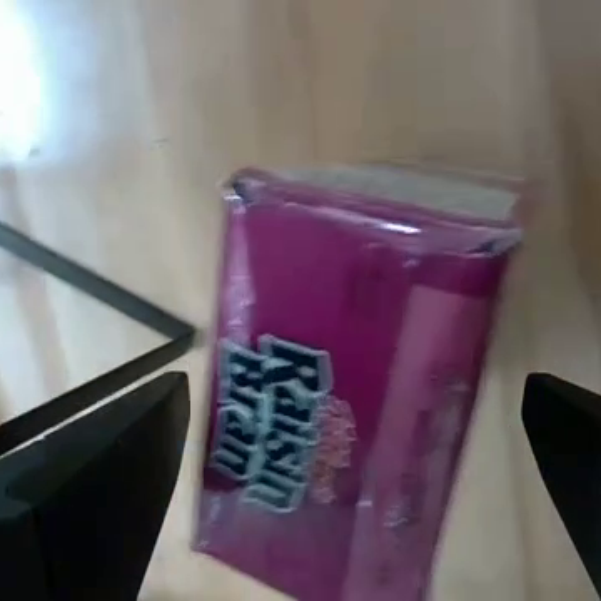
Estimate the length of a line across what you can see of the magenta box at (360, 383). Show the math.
True span ≈ 4.0 cm
Edge pixels: (210, 370), (475, 393)
Apparent span = √((475 - 210)² + (393 - 370)²) = 266 px
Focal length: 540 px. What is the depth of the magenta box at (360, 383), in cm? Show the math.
Depth = focal length · true span / apparent span = 540 · 4.0 / 266 = 8.1 cm
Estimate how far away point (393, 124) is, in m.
0.186
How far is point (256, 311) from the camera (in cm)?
8.0
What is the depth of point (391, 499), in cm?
8.0
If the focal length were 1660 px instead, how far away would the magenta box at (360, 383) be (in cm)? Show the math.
Depth = focal length · true span / apparent span = 1660 · 4.0 / 266 = 25.0 cm
